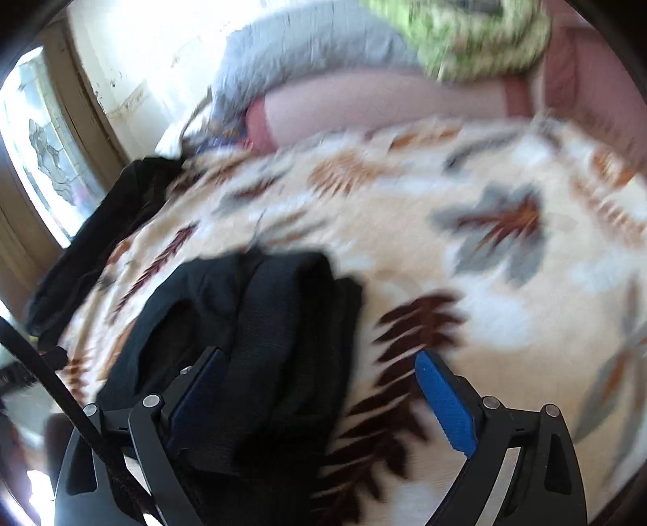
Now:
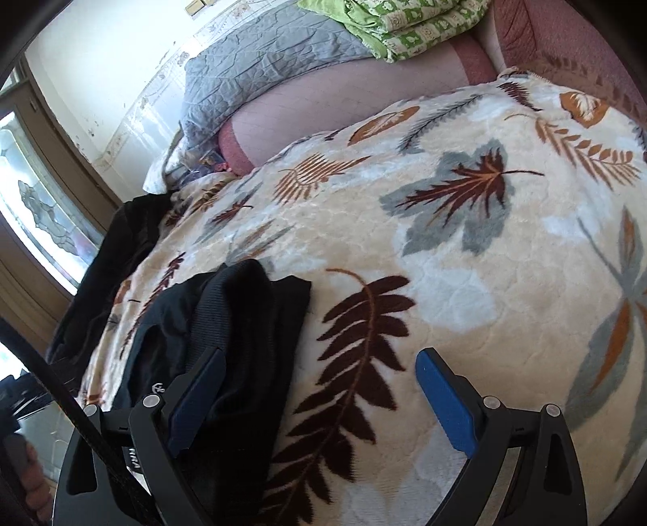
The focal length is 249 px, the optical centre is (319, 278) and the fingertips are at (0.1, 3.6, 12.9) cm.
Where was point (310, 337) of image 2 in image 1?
[364, 339]
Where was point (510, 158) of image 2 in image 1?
[547, 204]
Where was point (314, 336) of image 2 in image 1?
[368, 339]
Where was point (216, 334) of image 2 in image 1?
[278, 324]
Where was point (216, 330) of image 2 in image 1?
[279, 320]
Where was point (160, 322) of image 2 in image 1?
[194, 298]
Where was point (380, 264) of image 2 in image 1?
[434, 278]
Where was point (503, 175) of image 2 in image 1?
[541, 218]
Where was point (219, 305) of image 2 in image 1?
[285, 292]
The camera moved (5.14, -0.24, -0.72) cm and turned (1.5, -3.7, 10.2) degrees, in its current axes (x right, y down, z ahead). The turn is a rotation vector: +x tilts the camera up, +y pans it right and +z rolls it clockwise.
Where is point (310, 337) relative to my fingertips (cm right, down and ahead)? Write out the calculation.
Match in image 1: (364, 339)
Lens distortion: small
Without the rotation = (364, 339) rotated by (-1.5, 3.7, -10.2) degrees = (392, 336)
Parallax in x = 392 - 310 = 82 px
Pixels from centre = 392 - 319 = 73 px
Depth = (focal length * move right - pixels from centre * move ahead) / parallax = (249 * 5.14 - 73 * (-0.72)) / 82 = (1279.86 - (-52.56)) / 82 = 1332.42 / 82 = 16.2 cm
Right of the camera = (x - centre x) * depth / focal length = (310 - 319) * 16.2 / 249 = -0.6 cm
Down from the camera = (y - centre y) * depth / focal length = (337 - 278) * 16.2 / 249 = 3.8 cm
From the fingertips = (right, down, depth) - fingertips = (-0.6, 3.8, 16.2) - (0.1, 3.6, 12.9) = (-0.7, 0.2, 3.3) cm
If I closed now, would that point be between the fingertips? no
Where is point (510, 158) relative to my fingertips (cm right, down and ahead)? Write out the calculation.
Match in image 1: (547, 204)
Lens distortion: too large to triangulate
Estimated depth ~ 16.0 cm
Right of the camera ~ 17.7 cm
Down from the camera ~ -11.2 cm
From the fingertips = (right, down, depth) - fingertips = (17.7, -11.2, 16.0) - (0.1, 3.6, 12.9) = (17.6, -14.8, 3.1) cm
If I closed now, would that point be between the fingertips? no
